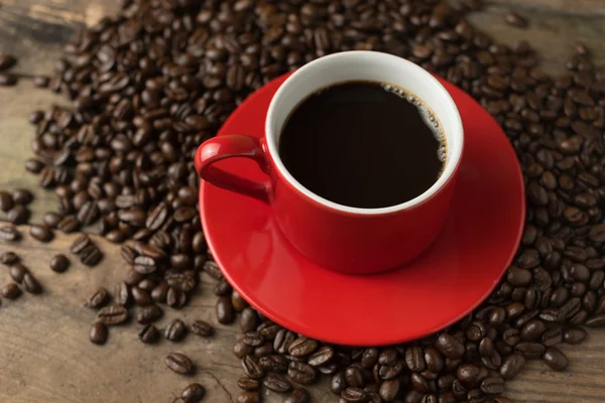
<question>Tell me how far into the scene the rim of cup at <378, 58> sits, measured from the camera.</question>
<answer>421 millimetres</answer>
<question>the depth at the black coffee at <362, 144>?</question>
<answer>426 millimetres</answer>
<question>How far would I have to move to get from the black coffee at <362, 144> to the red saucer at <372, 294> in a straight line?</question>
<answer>66 millimetres</answer>
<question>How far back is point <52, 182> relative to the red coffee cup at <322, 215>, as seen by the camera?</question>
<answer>108 millimetres</answer>
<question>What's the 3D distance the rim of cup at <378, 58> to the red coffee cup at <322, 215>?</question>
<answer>77 millimetres</answer>
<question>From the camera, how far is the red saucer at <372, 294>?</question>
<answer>429 millimetres</answer>
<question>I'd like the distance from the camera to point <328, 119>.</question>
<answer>430 millimetres</answer>
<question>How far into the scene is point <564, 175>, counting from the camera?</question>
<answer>479 millimetres</answer>
